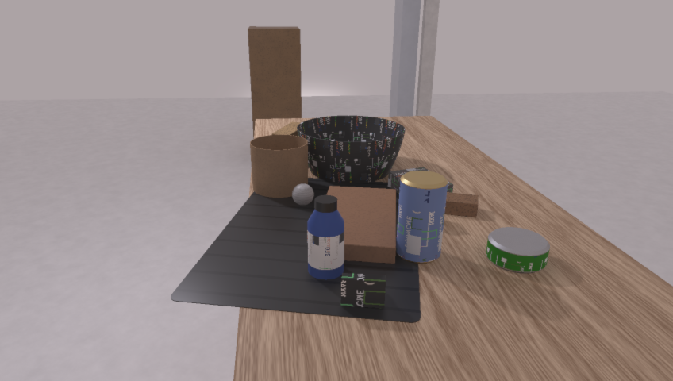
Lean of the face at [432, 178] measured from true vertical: 90°
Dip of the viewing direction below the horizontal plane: 21°
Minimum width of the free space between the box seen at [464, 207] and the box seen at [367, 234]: 8.2cm
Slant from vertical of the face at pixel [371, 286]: 0°
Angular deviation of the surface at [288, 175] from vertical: 1°
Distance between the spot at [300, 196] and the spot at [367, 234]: 19.0cm
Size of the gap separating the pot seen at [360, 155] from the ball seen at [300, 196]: 9.9cm
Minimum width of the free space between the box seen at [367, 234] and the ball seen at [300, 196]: 2.5cm
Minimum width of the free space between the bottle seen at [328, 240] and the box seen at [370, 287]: 5.0cm
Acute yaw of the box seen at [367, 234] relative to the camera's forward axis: 6°
